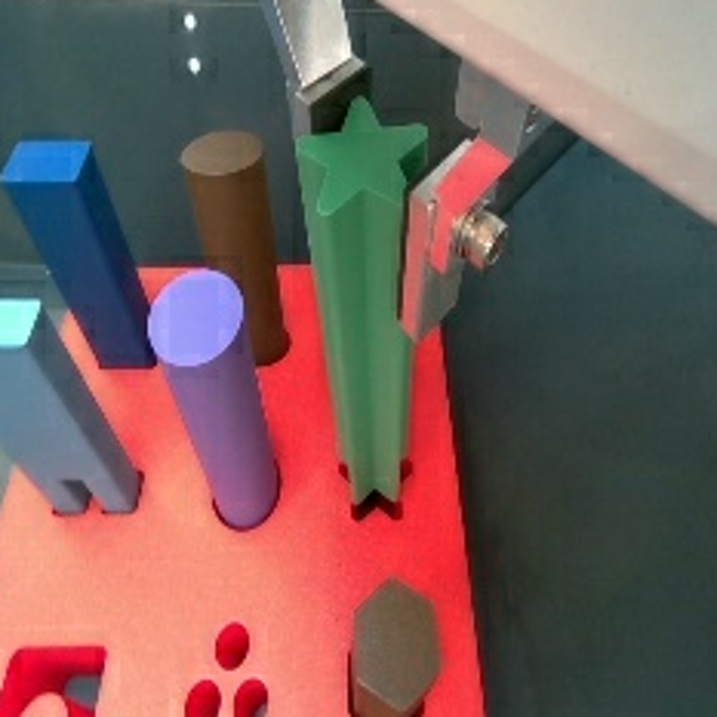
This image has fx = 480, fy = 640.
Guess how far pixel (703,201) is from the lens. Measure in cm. 6.4 cm
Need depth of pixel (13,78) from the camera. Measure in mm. 307 mm
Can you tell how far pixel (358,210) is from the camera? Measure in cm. 12.5 cm
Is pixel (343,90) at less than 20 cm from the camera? Yes
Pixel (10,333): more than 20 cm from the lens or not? No
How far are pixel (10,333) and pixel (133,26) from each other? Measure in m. 0.199 m
